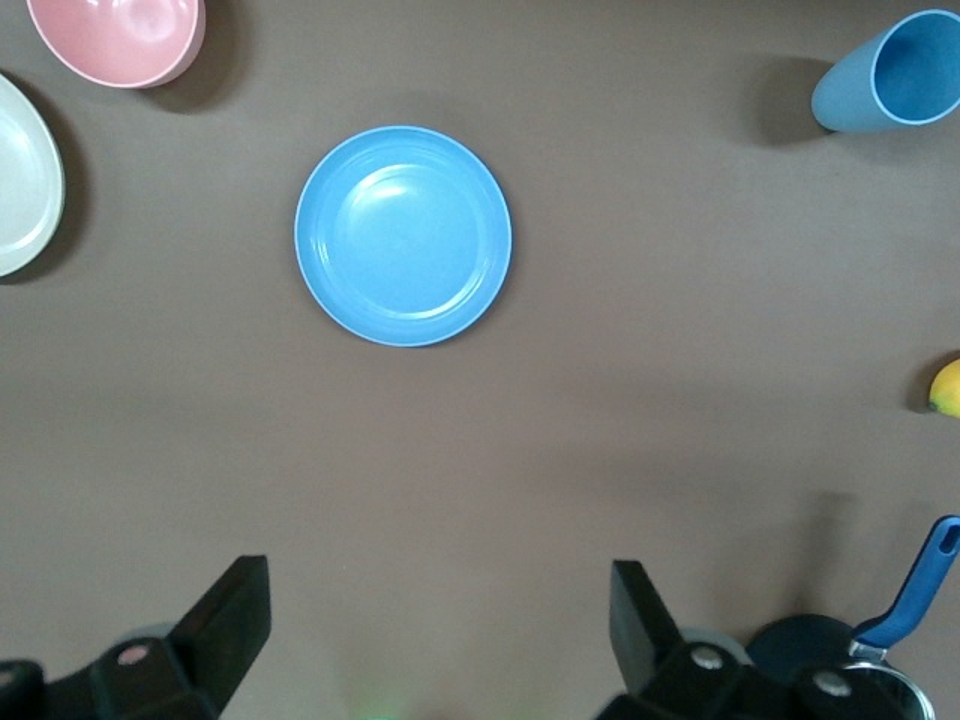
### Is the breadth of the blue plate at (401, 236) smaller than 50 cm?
yep

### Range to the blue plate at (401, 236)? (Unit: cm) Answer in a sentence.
In camera coordinates, the blue plate at (401, 236) has a depth of 55.0 cm.

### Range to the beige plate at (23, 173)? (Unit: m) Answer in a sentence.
The beige plate at (23, 173) sits 0.535 m from the camera.

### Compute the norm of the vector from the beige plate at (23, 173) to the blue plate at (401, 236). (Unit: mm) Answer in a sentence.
The straight-line distance between the beige plate at (23, 173) and the blue plate at (401, 236) is 355 mm.

